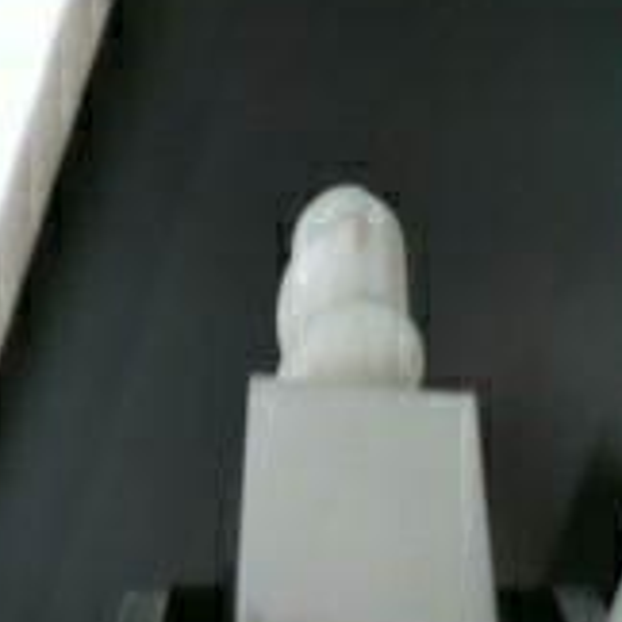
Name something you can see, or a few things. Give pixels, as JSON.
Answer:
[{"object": "held leg", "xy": [358, 501]}]

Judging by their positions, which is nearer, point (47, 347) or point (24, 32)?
point (24, 32)

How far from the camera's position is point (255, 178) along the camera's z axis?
182 mm

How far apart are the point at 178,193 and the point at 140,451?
0.151 ft

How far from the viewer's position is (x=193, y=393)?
0.186 meters

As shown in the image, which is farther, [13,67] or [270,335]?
[270,335]

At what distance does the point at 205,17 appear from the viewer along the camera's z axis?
7.00 inches

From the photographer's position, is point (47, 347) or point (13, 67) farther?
point (47, 347)

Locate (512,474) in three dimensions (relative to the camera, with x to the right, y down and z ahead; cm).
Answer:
(6.4, 2.9, 19.4)

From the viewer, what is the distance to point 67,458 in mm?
186

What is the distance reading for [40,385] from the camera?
0.604 ft

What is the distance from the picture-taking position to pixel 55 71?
0.164 metres

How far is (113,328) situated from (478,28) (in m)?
0.121

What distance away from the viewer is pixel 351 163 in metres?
0.183

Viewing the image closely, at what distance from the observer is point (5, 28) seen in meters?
0.158

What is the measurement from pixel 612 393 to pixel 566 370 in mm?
16

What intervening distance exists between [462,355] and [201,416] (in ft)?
0.269

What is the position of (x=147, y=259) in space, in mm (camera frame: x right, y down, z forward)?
(-49, -9, 183)
